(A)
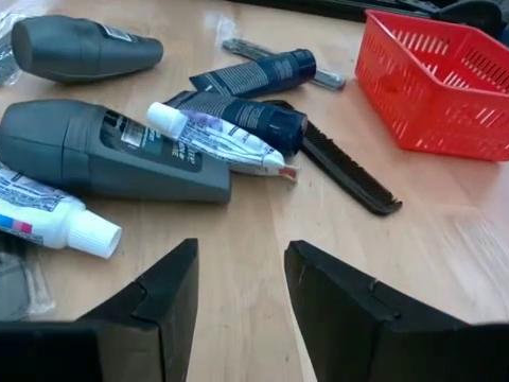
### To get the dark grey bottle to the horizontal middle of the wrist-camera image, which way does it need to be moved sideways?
right

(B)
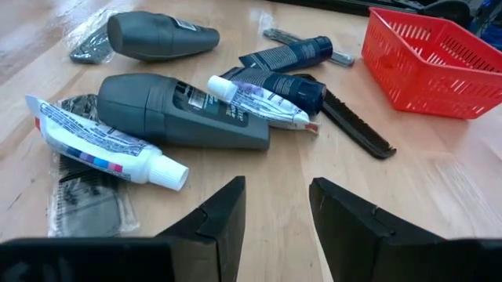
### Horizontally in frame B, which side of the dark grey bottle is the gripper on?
right

